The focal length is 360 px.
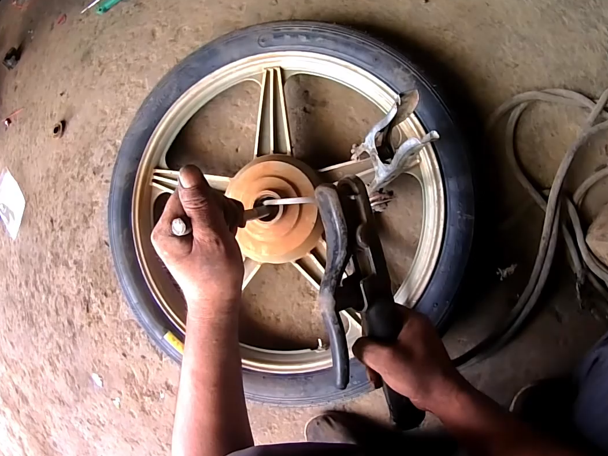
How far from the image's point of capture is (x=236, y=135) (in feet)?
1.885

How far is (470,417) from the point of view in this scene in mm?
262

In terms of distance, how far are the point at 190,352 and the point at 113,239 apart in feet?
1.089

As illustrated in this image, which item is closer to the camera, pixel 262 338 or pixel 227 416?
pixel 227 416

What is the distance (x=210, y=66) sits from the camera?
0.508m

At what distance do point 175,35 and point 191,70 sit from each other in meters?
0.173

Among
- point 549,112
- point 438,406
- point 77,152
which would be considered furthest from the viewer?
point 77,152

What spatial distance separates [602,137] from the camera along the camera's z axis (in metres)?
0.470

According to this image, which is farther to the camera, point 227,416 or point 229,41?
point 229,41

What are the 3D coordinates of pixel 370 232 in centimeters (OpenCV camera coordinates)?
(6.3, 0.4, 33.2)

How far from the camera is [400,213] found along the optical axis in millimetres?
525

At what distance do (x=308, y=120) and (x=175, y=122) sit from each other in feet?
0.708

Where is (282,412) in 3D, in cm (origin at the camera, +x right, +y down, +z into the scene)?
(-4.6, 31.8, 55.9)

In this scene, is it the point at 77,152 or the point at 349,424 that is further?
the point at 77,152

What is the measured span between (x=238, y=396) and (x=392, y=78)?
44.3cm

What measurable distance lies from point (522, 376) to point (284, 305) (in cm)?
43.8

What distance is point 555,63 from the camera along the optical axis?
48.1cm

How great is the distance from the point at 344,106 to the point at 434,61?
6.63 inches

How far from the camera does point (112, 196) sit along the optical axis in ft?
1.747

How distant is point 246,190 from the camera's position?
0.486 m

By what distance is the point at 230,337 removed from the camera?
0.309 metres

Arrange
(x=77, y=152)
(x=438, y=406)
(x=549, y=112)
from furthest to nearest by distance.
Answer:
1. (x=77, y=152)
2. (x=549, y=112)
3. (x=438, y=406)

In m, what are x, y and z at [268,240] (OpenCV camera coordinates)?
(-0.048, 0.017, 0.484)
